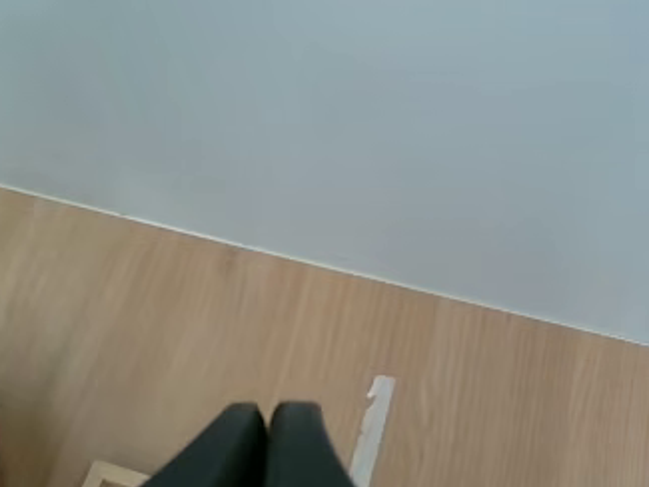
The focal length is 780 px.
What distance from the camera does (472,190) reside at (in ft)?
1.20

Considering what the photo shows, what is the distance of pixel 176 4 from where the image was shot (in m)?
0.31

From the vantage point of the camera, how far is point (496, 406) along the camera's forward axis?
0.43 metres

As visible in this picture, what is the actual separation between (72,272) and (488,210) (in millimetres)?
258

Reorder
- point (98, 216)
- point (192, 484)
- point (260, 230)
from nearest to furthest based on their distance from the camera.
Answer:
point (192, 484) < point (260, 230) < point (98, 216)

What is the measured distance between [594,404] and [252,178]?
22.6 cm

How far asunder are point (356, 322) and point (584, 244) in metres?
0.14

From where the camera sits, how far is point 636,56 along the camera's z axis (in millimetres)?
265

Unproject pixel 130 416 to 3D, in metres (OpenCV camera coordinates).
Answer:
(-0.107, 0.095, 0.434)

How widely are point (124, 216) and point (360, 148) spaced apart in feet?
0.65

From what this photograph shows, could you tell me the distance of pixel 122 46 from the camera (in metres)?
0.35

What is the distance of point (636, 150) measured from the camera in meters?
0.31

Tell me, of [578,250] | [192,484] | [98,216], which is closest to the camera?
[192,484]

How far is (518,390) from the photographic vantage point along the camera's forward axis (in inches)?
17.04

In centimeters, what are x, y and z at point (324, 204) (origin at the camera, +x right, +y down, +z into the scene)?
(0.0, -2.1, 41.6)

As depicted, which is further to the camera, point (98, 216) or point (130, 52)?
point (98, 216)

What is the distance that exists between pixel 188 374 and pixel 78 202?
0.462 ft

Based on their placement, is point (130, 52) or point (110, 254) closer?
point (130, 52)

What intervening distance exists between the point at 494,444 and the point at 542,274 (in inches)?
3.77

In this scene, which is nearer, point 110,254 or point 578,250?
point 578,250

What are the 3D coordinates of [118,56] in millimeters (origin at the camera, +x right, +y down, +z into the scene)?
(-93, -85, 355)

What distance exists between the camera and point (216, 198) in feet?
1.46

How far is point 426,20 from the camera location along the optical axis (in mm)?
279
